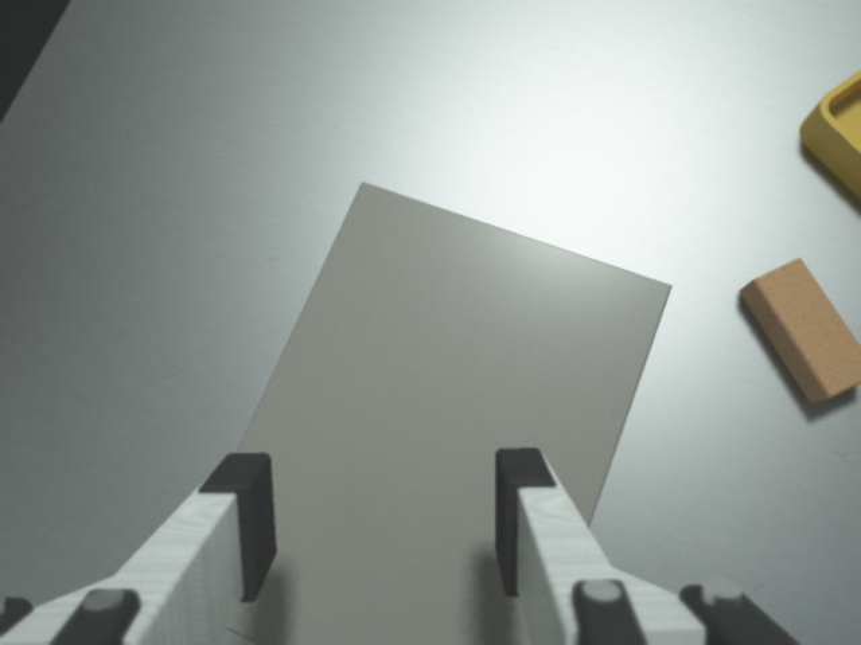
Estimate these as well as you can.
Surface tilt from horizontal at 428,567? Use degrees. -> 0
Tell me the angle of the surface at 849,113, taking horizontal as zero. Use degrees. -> 0
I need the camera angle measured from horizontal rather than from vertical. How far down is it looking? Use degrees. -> 74
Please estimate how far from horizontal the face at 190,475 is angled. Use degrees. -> 0
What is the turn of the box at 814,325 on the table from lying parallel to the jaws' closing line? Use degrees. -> 67
